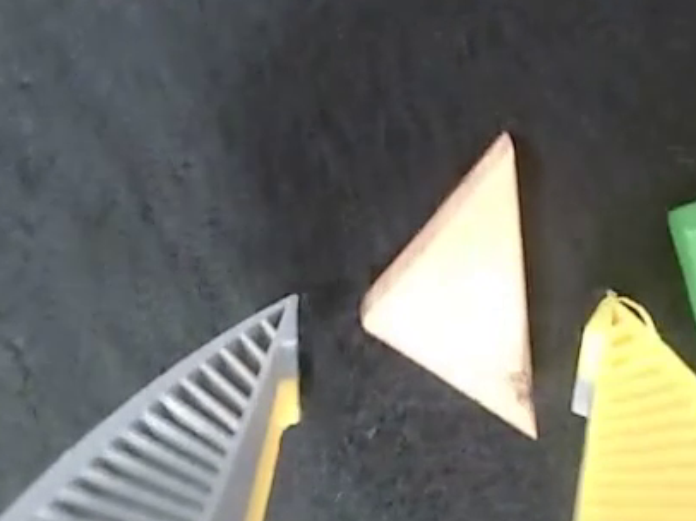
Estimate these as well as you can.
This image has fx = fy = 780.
<question>distance from camera to the spot at pixel column 134, row 299? Tell me briefly.</question>
<answer>About 12.1cm.</answer>
<question>The spot at pixel column 134, row 221 is how far from the spot at pixel column 299, row 360? Tell me briefly.</question>
<answer>3.3cm</answer>
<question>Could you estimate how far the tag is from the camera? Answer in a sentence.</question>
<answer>I can't spot any tag.</answer>
<question>For the log: distance between the tan triangle at column 465, row 290 and the spot at pixel column 472, row 41? Answer in a sentence.</question>
<answer>My estimate is 3.7cm.</answer>
